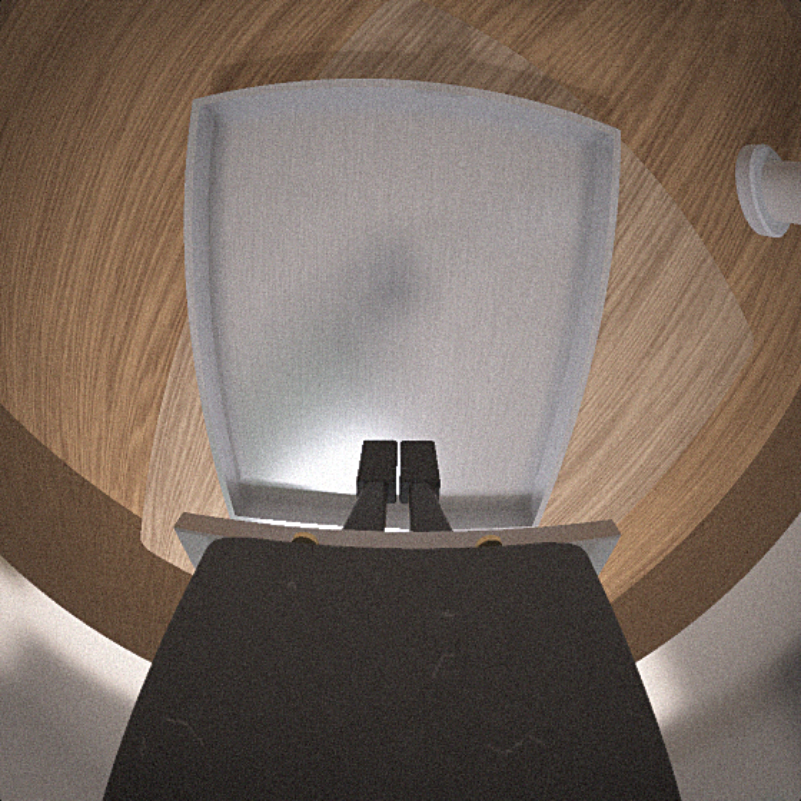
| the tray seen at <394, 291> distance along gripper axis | 125 mm |
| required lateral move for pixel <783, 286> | right |
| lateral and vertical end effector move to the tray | 4 mm to the left, 33 mm up |
